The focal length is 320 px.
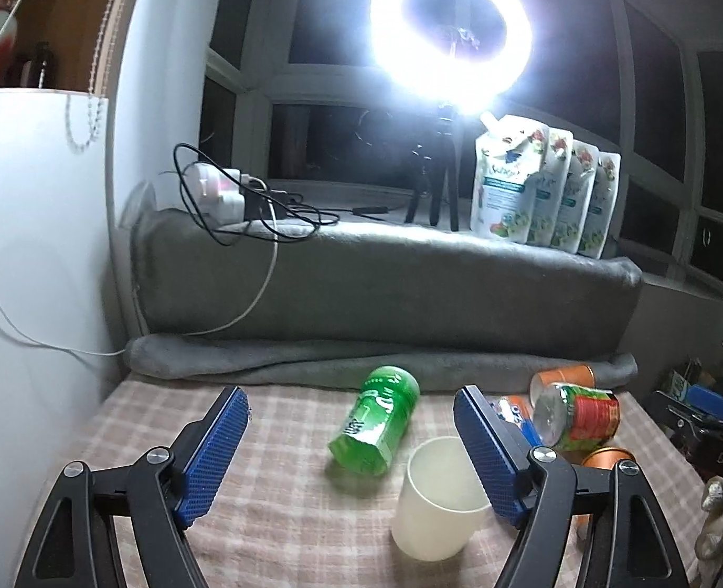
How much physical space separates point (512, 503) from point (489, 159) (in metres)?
0.55

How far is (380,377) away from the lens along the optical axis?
0.35 meters

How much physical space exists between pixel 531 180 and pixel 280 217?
406mm

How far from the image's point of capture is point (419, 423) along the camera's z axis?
366 mm

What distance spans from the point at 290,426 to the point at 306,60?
110.5 centimetres

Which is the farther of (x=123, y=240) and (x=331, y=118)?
(x=331, y=118)

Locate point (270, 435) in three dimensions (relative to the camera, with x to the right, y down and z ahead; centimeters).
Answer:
(-9.9, 15.4, 32.0)

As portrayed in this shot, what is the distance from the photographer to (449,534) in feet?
0.58

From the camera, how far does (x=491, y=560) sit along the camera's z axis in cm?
19.3

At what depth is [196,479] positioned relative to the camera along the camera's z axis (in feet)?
0.22

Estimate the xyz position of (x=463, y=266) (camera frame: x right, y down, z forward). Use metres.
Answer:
(0.131, -0.035, 0.403)

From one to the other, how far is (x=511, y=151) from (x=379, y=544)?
57.1 centimetres

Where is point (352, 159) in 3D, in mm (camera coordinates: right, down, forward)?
(-30, -481, 1093)

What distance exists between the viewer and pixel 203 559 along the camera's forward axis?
0.553ft

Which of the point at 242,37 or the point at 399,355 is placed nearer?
the point at 399,355

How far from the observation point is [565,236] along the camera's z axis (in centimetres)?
51.8

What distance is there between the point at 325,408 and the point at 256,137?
38.16 inches

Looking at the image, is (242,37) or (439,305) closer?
(439,305)

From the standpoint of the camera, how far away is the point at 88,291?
0.33 metres

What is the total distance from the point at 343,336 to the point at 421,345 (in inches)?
4.29

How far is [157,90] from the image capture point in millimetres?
385

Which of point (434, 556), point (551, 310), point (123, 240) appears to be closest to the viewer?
point (434, 556)

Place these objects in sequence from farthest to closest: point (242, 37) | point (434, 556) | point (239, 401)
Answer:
point (242, 37), point (434, 556), point (239, 401)
